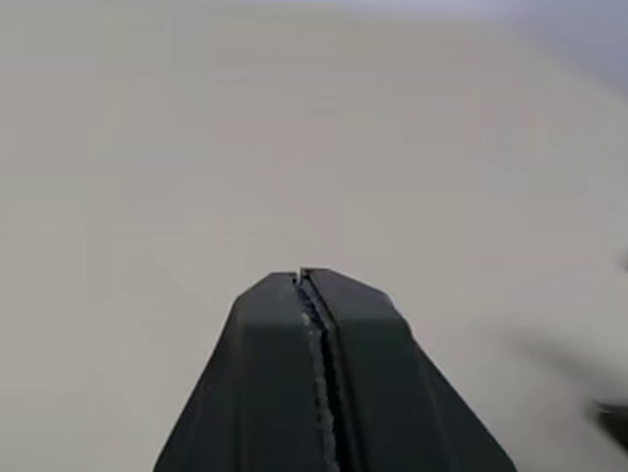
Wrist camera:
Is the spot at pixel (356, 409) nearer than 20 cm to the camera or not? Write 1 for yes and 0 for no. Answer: 1
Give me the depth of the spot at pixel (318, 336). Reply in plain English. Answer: I'd say 7.5 cm.
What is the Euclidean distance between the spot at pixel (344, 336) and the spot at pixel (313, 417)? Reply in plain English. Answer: The distance is about 1.0 cm.
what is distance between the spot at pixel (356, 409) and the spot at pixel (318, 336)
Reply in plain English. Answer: roughly 0.9 cm
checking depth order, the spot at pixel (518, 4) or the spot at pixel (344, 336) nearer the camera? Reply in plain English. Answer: It's the spot at pixel (344, 336).
